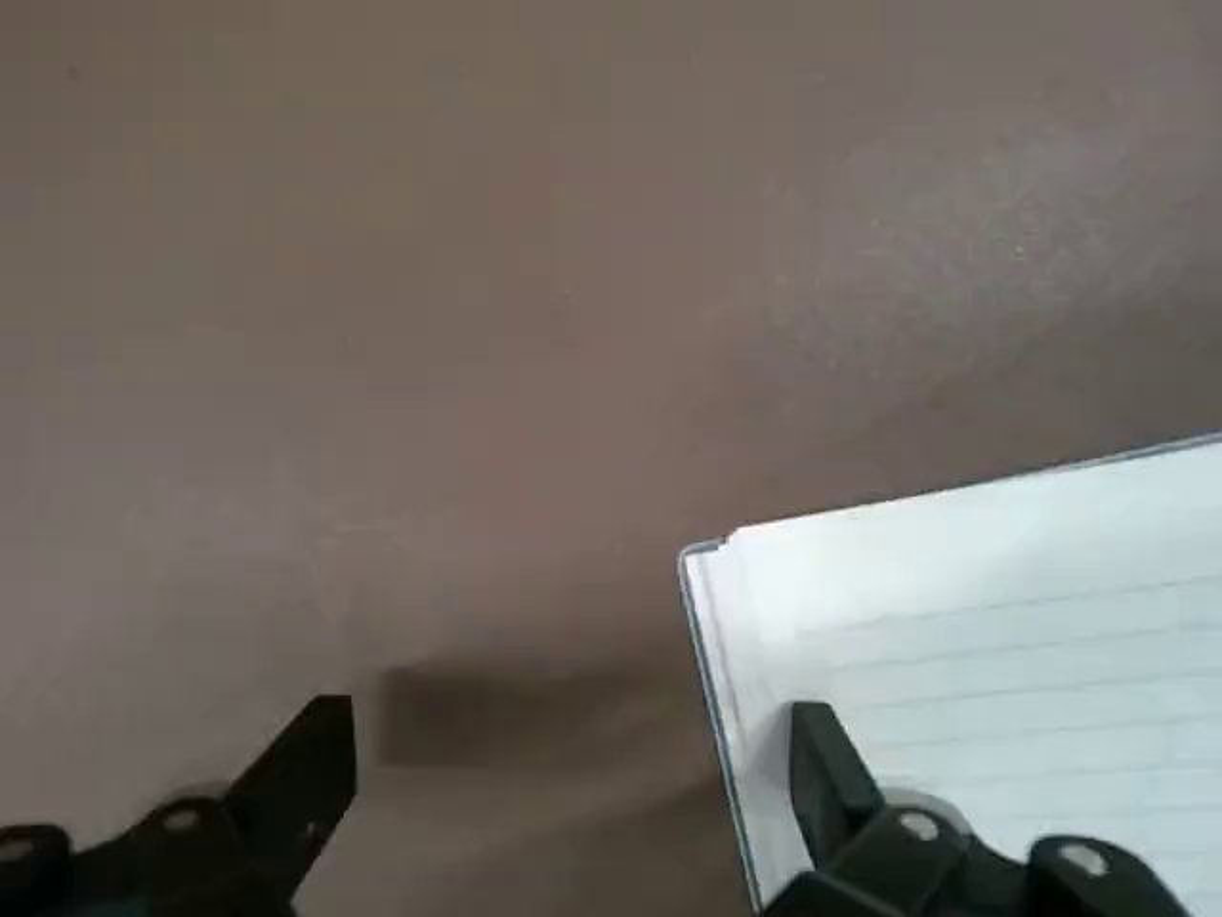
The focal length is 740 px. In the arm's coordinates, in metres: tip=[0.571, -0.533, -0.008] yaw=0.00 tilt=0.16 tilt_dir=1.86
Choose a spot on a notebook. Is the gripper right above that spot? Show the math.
Notebook: pixel (1007, 639)
Spot straight below the gripper: (575, 709)
Error right in the image: about 0.083 m
Error up in the image: about 0.017 m
Image right, in the arm's axes = (cos(yaw), sin(yaw)) = (cos(0.00), sin(0.00)) = (1.000, 0.000)
Image up, in the arm's axes = (-sin(yaw), cos(yaw)) = (0.000, 1.000)
Move = error right * image right + error up * image up = 0.083 * (1.000, 0.000) + 0.017 * (0.000, 1.000) = (0.083, 0.017) m
Target = tip + move = (0.571, -0.533) + (0.083, 0.017) = (0.654, -0.516) m
Length of the move = sqrt(0.083^2 + 0.017^2) = 0.085 m
Lined up (within 0.02 m)? 0.085 >= 0.02, so no
